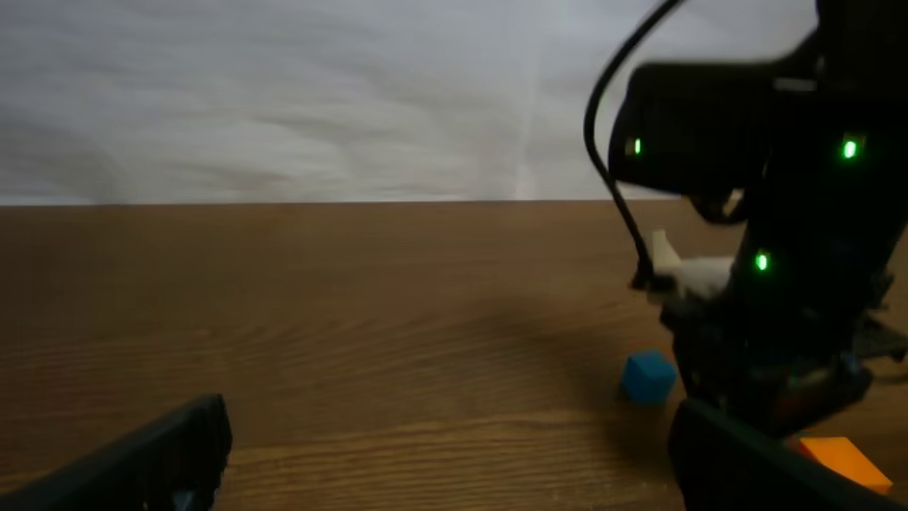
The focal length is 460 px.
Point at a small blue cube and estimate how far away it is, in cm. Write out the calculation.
Position in the image: (647, 381)
Edges: (649, 351), (649, 403)
Apparent span = 403 - 351 = 52 px
Real span ≈ 3.9 cm
Distance = focal length × real span / apparent span = 460 × 3.9 / 52 = 34.5 cm
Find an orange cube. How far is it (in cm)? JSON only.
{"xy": [833, 452], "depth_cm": 27.5}
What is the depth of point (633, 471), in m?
0.296
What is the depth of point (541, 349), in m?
0.394
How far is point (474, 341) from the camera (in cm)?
39.8
